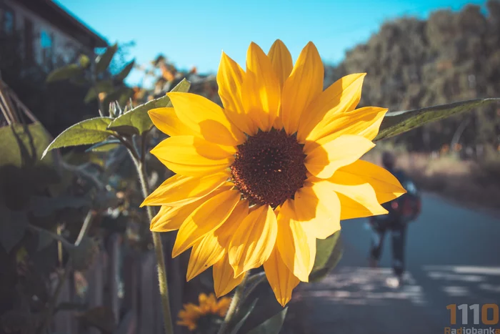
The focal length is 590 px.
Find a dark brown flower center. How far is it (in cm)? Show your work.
Pixel: (269, 167)
Endpoints: (249, 200), (291, 135)
Apparent size = √((291 − 249)² + (200 − 135)²) = 77 px
Actual size ≈ 4.7 cm
Distance = focal length × actual size ÷ apparent size = 590 × 4.7 ÷ 77 = 36.0 cm
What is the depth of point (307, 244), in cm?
31.7
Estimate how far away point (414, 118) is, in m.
0.311
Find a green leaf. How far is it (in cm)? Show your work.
Pixel: (141, 114)
Endpoints: (116, 131), (190, 84)
Apparent size = √((190 − 116)² + (131 − 84)²) = 88 px
Actual size ≈ 4.8 cm
Distance = focal length × actual size ÷ apparent size = 590 × 4.8 ÷ 88 = 32.2 cm
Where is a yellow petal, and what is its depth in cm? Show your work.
Pixel: (301, 86)
Endpoints: (286, 132), (315, 46)
Apparent size = √((315 − 286)² + (132 − 46)²) = 91 px
Actual size ≈ 5.0 cm
Distance = focal length × actual size ÷ apparent size = 590 × 5.0 ÷ 91 = 32.4 cm
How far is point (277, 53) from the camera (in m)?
0.338
